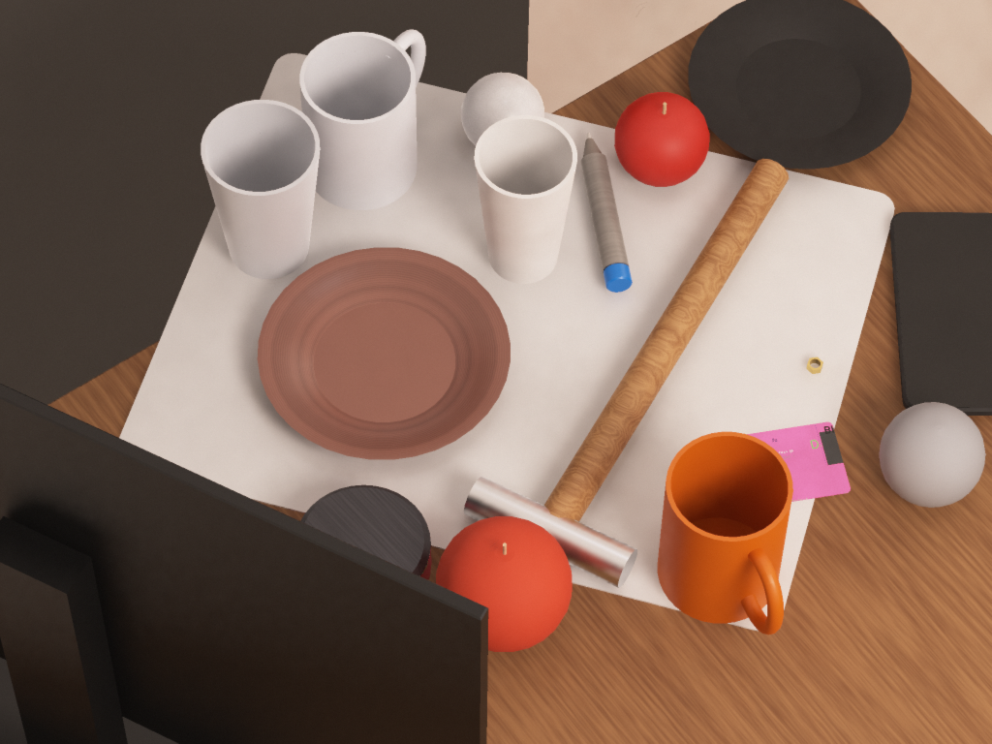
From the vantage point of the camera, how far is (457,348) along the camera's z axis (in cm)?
214.5

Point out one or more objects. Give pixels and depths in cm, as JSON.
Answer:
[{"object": "mug", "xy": [726, 505], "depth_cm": 206.5}]

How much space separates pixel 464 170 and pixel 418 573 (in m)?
0.33

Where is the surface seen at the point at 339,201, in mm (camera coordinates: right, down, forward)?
(-106, -115, 2205)

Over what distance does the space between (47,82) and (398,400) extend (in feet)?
1.70

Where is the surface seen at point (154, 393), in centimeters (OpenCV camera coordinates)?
(-22.2, 1.4, 213.0)

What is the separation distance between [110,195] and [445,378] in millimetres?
608

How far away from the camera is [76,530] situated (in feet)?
5.68

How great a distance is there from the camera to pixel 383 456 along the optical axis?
2.09 m

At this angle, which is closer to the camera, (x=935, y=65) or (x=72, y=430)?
(x=72, y=430)

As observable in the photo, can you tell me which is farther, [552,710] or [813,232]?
[813,232]

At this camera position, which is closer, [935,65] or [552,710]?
[552,710]

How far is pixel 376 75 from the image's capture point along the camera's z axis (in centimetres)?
220.0

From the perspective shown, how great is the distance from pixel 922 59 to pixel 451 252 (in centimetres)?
116.6

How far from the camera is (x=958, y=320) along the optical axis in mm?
2156

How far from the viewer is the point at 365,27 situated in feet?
8.88

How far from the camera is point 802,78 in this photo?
2268 millimetres

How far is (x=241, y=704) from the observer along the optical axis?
5.937 ft
